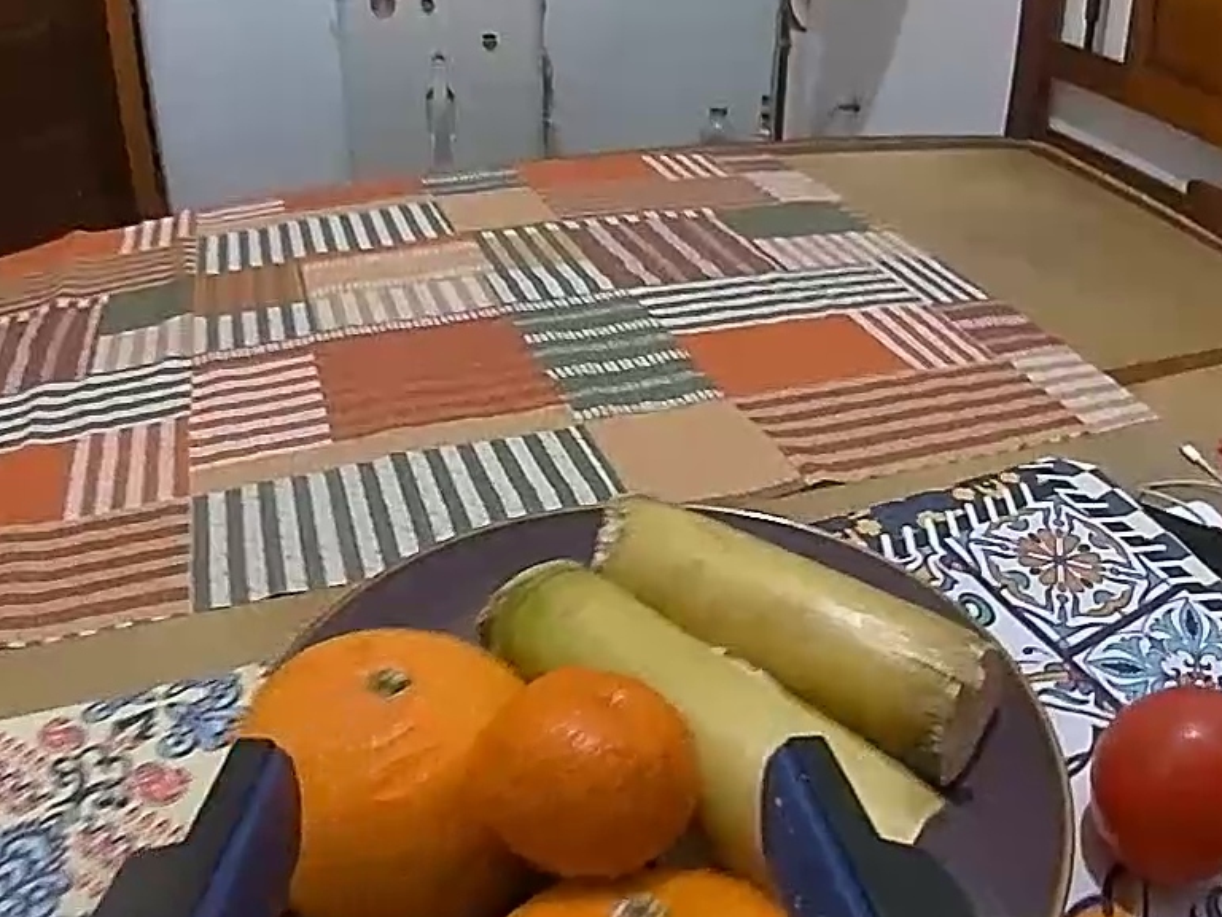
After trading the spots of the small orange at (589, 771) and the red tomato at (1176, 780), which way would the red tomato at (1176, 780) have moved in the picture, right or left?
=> left
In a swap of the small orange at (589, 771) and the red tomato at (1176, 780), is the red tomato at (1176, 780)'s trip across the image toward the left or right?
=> left
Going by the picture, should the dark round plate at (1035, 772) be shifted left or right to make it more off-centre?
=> right
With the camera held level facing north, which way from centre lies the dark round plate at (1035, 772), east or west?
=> east
